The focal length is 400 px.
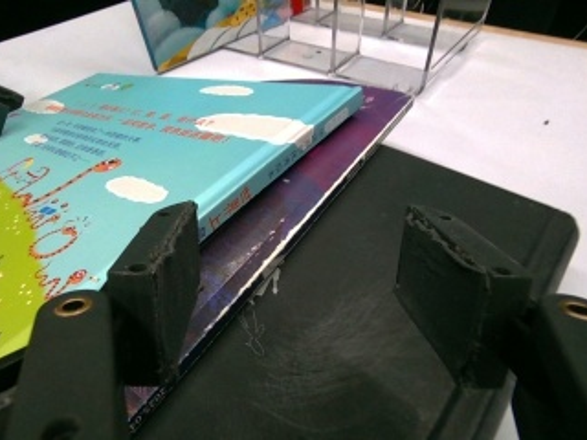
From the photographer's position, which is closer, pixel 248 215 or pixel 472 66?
pixel 248 215

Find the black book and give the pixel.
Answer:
(391,303)

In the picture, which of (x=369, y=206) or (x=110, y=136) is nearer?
(x=369, y=206)

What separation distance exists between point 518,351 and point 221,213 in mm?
102

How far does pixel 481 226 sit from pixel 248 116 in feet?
0.385

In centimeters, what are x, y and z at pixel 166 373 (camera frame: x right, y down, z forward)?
(-2.4, 2.9, 7.4)

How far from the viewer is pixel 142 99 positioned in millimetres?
256

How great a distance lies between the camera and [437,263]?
8.6 centimetres

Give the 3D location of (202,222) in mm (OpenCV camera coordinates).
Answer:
(-32, 1, 139)

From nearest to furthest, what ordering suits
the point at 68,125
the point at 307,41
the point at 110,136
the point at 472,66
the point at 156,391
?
the point at 156,391 < the point at 110,136 < the point at 68,125 < the point at 472,66 < the point at 307,41

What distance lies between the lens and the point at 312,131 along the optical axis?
17.8 cm

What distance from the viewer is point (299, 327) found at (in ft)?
0.435

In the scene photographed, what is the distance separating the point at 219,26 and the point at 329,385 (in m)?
0.365

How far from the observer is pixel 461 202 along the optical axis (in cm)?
17.5

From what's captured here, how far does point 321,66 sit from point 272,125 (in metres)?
0.198

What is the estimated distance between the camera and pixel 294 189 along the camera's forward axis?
0.557 ft

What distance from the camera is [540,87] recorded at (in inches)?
12.87

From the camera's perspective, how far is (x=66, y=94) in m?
0.304
